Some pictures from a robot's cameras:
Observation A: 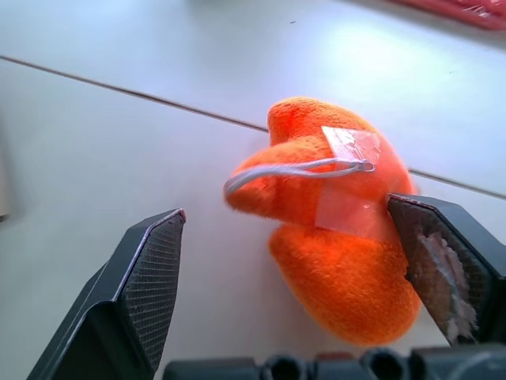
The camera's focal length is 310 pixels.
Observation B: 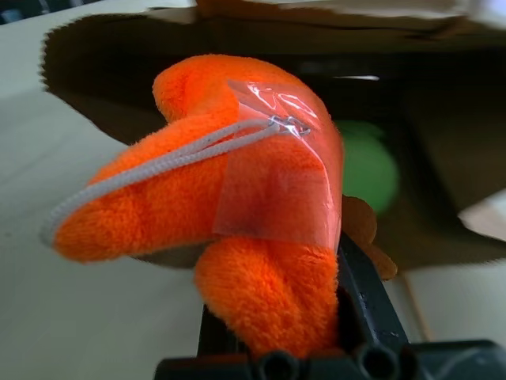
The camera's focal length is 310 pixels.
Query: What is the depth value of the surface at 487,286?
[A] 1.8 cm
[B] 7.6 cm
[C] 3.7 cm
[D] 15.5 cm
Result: D
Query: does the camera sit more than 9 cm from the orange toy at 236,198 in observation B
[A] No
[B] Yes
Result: A
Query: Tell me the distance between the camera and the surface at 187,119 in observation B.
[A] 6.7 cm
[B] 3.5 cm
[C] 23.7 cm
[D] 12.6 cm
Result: A
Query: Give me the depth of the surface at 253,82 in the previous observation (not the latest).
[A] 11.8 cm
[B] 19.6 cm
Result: B
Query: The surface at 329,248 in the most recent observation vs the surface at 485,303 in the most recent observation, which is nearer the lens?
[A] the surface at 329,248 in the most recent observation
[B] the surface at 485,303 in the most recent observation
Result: A
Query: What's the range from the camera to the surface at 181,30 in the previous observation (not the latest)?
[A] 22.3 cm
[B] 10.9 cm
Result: A
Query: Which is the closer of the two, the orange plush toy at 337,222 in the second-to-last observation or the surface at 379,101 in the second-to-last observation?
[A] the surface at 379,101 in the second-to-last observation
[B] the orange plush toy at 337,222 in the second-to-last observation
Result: B
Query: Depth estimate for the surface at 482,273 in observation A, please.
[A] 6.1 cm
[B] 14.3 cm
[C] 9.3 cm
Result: A
